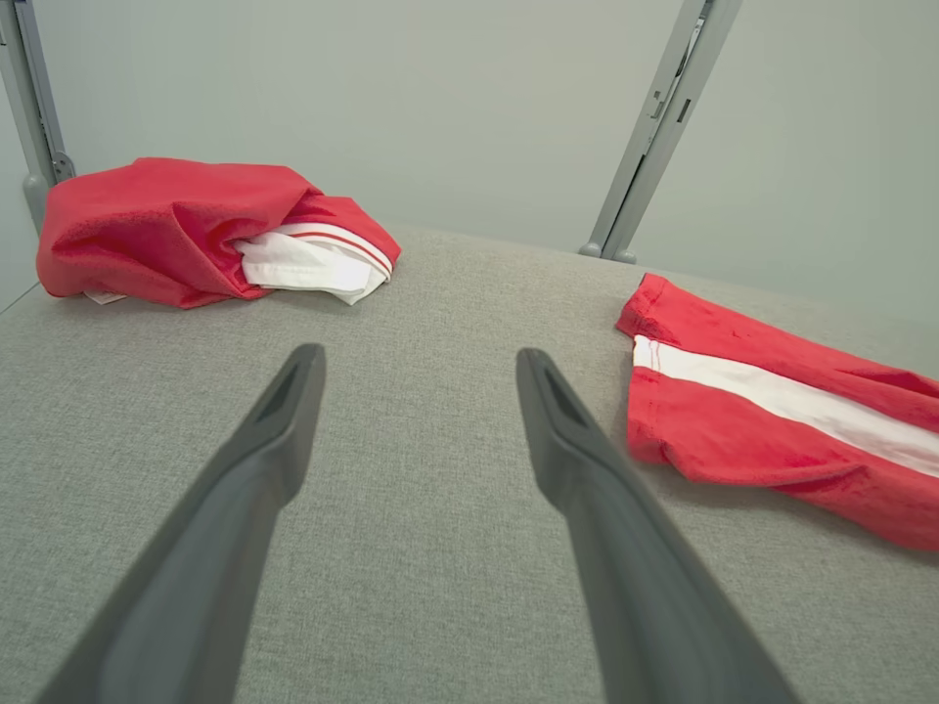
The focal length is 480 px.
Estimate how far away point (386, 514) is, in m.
0.240
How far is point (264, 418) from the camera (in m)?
0.084
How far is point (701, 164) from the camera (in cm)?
77.1
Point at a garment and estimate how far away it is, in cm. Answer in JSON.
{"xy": [148, 223], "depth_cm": 28.6}
